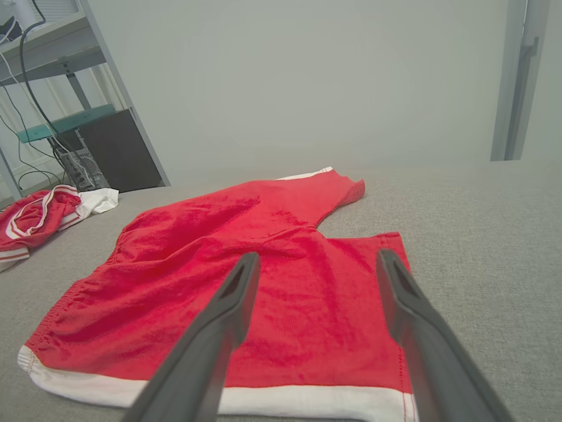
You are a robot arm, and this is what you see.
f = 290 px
What's the camera-distance offset of point <342, 149> beyond point <500, 190>? I need it in m. Digits only.
0.441
Which has the larger depth value, point <294, 203> or point <56, 134>?
point <56, 134>
How far does point <473, 374> lie from the point of view of this shot? I need it in m. Digits only.
0.054
In this picture, how far from the camera is point <253, 153>? I need it in m. Digits only.
0.840
Tell me the distance between the camera and point <515, 60>. I need it in m. Digits only.
0.533
